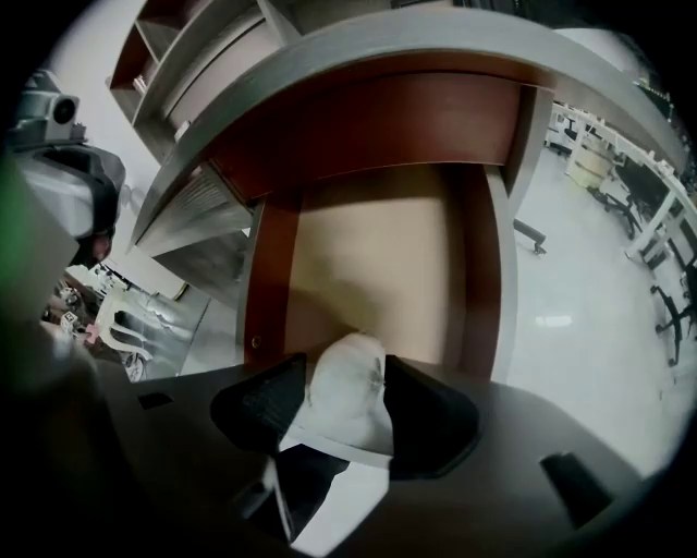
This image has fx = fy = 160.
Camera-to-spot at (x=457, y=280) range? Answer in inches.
5.2
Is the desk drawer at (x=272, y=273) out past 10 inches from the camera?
no
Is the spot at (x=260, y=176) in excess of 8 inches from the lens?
no
